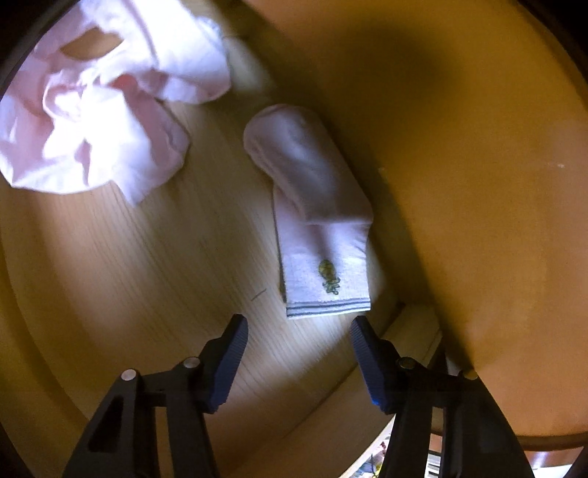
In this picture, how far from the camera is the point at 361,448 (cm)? 10.1
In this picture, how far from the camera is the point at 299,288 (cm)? 14.0
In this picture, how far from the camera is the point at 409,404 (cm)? 5.3
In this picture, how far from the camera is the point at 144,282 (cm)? 11.0
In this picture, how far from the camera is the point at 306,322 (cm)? 15.7
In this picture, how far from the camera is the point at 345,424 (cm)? 12.7
